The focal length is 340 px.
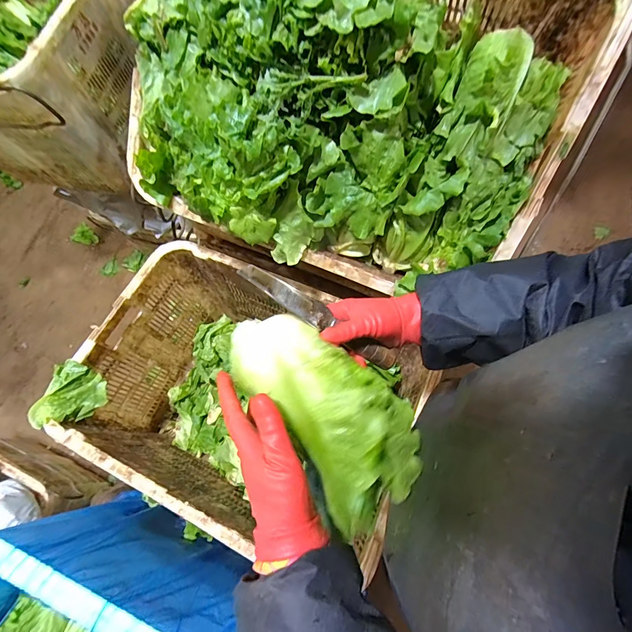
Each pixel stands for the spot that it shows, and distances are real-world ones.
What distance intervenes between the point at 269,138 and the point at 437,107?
274 millimetres

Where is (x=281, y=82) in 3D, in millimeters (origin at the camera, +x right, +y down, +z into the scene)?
(-47, -317, 466)

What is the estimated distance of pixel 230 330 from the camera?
107.2 centimetres

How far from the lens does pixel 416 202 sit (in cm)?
51.4

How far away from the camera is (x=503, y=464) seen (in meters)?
0.210

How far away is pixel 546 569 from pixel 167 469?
72.4 cm

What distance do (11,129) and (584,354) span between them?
3.547 feet

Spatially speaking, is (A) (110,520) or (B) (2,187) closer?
(A) (110,520)

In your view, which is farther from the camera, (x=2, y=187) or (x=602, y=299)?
(x=2, y=187)

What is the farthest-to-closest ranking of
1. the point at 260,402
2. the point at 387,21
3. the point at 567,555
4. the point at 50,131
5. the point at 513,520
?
1. the point at 50,131
2. the point at 387,21
3. the point at 260,402
4. the point at 513,520
5. the point at 567,555

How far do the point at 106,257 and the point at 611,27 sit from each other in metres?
1.769

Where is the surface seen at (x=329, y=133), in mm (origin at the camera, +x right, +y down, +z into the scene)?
(21, -276, 517)

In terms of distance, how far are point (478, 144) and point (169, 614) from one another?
2.635ft

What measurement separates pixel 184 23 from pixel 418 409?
0.737 m

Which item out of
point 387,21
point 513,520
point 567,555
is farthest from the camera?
point 387,21

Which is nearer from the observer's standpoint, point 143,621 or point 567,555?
point 567,555

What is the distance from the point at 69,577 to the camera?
46.4 centimetres

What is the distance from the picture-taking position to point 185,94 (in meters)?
0.504

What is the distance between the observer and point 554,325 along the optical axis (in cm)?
32.5

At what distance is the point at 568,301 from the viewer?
318 mm

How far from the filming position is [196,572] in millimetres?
601

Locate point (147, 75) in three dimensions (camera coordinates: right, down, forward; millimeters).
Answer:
(-283, -403, 573)

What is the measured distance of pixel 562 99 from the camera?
0.516m
